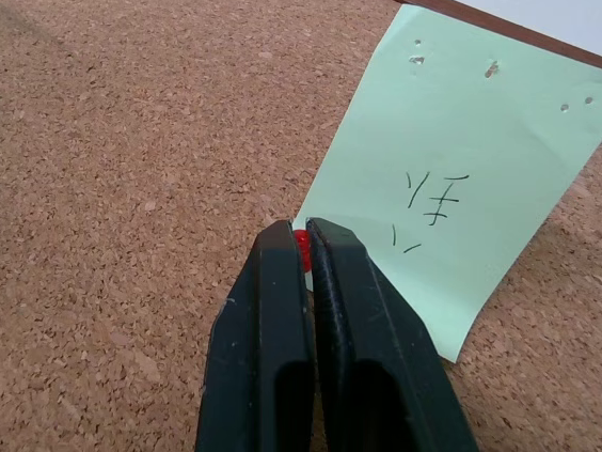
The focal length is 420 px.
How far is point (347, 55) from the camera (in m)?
0.174
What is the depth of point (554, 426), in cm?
8.6
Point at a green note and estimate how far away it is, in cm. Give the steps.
Position in the image: (470, 128)
Edge pixels: (352, 99), (539, 224)
Size in pixels = √((539 - 352)² + (224 - 99)²) = 225 px
Real size ≈ 5.4 cm
Distance from the camera = focal length × real size / size in pixels = 420 × 5.4 / 225 = 10.1 cm
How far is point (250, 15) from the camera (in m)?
0.195
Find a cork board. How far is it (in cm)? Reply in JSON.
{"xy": [147, 94], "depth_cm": 15.6}
